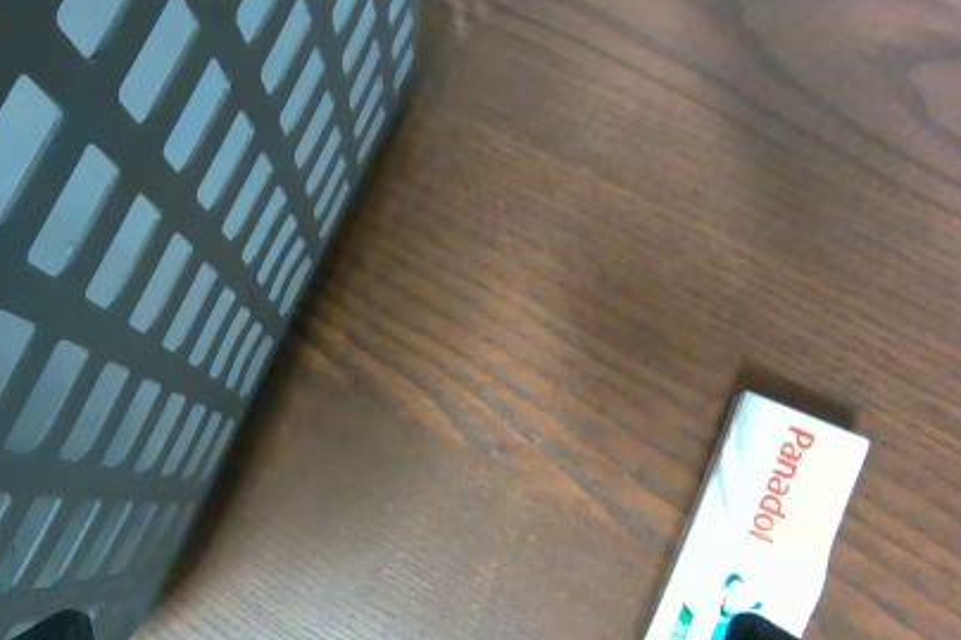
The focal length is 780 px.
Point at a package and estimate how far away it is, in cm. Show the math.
Pixel: (750, 569)
Edge pixels: (681, 545), (817, 597)
Size in the image = √((817 − 681)² + (597 − 545)²) = 146 px
True size ≈ 5.4 cm
Depth = focal length × true size ÷ size in the image = 780 × 5.4 ÷ 146 = 28.8 cm
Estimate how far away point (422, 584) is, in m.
0.33
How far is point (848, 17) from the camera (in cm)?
36.3
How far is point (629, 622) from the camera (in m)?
0.32
